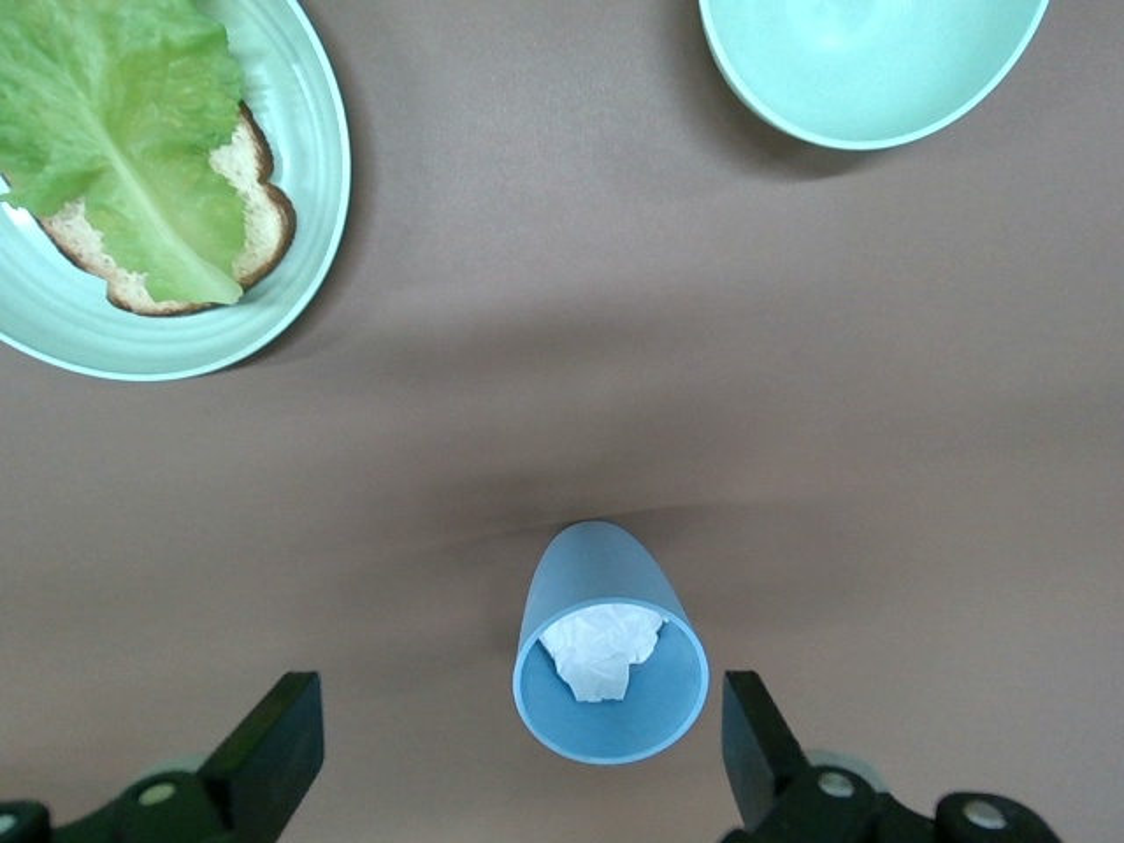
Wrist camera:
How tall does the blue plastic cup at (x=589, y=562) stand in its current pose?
9.9 centimeters.
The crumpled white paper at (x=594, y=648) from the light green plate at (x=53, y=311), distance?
29.3 centimeters.
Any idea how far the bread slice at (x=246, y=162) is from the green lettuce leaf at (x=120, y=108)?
4.7 centimeters.
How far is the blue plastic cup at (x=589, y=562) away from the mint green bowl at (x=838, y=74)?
24.1 centimeters.
